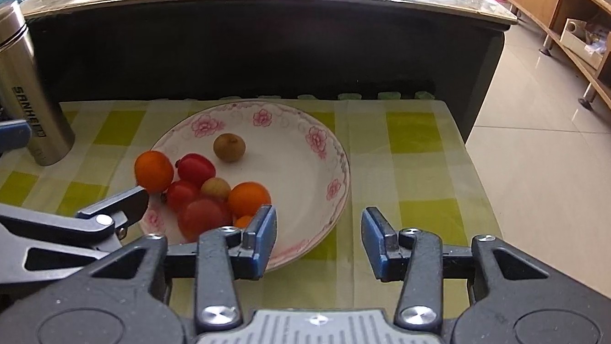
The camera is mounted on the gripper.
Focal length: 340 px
What does the small brown round fruit at <229, 146> measure across (millimeters)? Leave out the unit.
29
Who is nearer to the camera, the small orange at <153, 169> or the small brown round fruit at <229, 146>?
small orange
What's the z-distance of the white floral plate from the camera (millimeters)? Leave out the unit.
314
